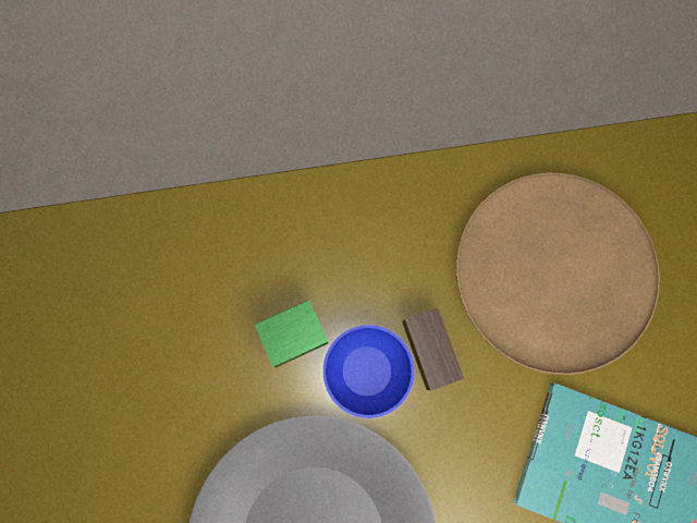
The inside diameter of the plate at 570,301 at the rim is 21.9 centimetres.
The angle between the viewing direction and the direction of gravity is 10 degrees.
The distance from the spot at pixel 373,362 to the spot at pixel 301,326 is 9.2 centimetres.
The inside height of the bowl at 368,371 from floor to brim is 3.4 centimetres.
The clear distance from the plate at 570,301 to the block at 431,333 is 3.0 centimetres.
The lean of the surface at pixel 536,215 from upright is 90 degrees.
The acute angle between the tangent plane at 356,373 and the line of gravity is 90 degrees.
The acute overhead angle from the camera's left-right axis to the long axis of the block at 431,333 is 71 degrees.
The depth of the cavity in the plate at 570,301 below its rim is 1.3 centimetres.
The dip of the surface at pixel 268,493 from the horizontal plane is 1 degree.
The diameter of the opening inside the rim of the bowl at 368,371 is 8.7 centimetres.
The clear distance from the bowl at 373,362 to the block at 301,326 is 0.4 centimetres.
